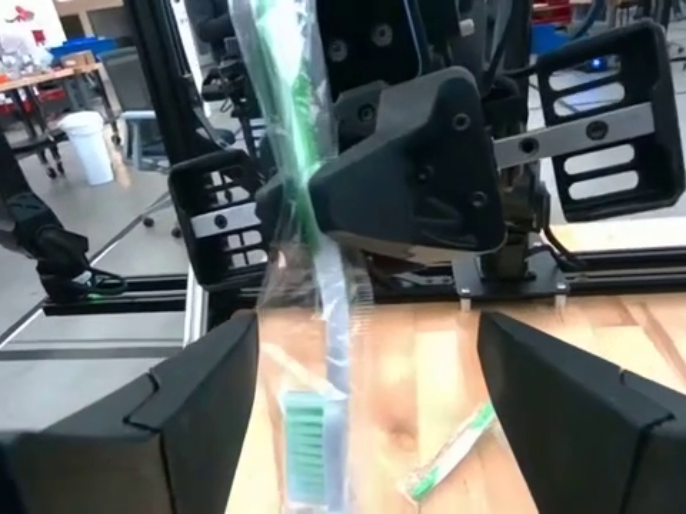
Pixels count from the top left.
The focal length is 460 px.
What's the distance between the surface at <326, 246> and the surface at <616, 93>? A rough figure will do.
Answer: I'd say 0.12 metres.
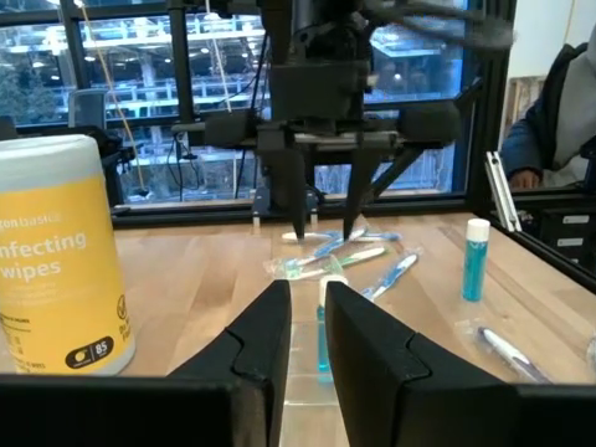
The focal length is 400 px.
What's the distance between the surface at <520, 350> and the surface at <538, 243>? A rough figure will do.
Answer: I'd say 0.29 metres.
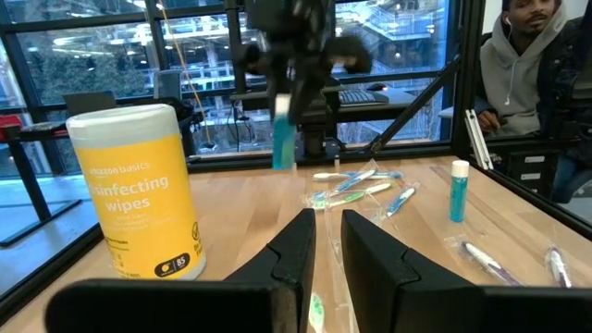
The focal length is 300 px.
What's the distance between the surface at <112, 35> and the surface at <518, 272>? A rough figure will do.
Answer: I'd say 4.01 metres.
